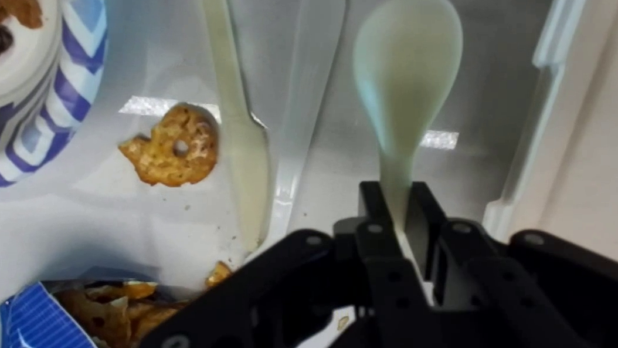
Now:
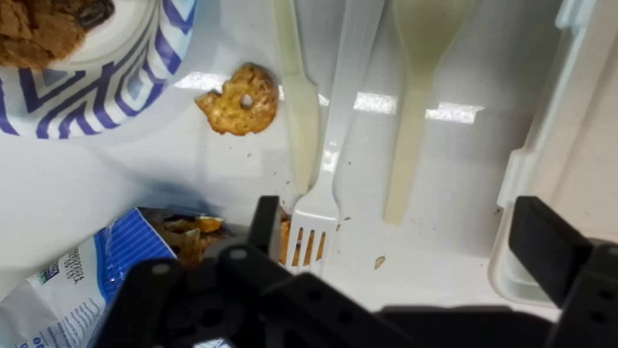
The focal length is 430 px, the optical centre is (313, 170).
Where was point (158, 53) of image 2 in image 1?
[58, 96]
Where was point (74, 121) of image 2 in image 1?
out of view
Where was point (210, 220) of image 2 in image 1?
[142, 285]
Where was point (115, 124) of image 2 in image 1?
[8, 182]
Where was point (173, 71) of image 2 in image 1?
[80, 117]
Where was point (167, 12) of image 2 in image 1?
[68, 47]
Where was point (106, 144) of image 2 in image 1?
[12, 198]
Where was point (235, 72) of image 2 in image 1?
[166, 114]
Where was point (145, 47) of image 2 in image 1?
[46, 88]
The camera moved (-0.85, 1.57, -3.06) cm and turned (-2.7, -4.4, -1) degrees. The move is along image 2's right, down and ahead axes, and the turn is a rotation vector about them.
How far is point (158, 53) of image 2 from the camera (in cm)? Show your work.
In image 1: (58, 96)
Lens distortion: small
With the camera's turn undone = (58, 96) rotated by (2.7, 4.4, 1) degrees = (100, 74)
Parallax in x = 100 - 158 = -58 px
Pixels from centre = 100 - 313 = -213 px
Depth = (focal length * move right - pixels from centre * move ahead) / parallax = (430 * (-0.85) - (-213) * (-3.06)) / (-58) = (-365.5 - 651.78) / (-58) = -1017.28 / (-58) = 17.5 cm
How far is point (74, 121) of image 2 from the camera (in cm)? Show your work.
In image 1: out of view, so can't triangulate
Depth by eye ≈ 19.3 cm
